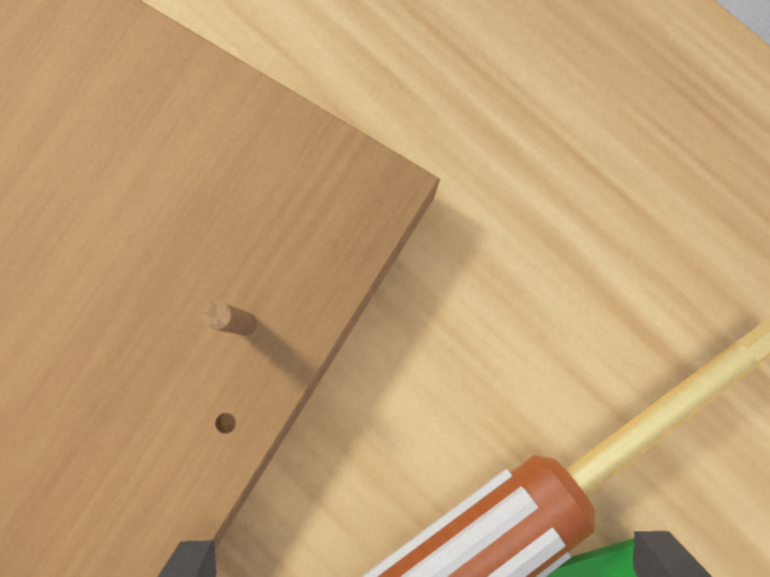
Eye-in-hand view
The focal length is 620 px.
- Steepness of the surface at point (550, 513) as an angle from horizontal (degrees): 8
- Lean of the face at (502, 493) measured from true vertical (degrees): 23
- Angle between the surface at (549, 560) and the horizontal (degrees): 53
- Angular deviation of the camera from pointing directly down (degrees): 7
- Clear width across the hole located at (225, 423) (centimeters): 0.4
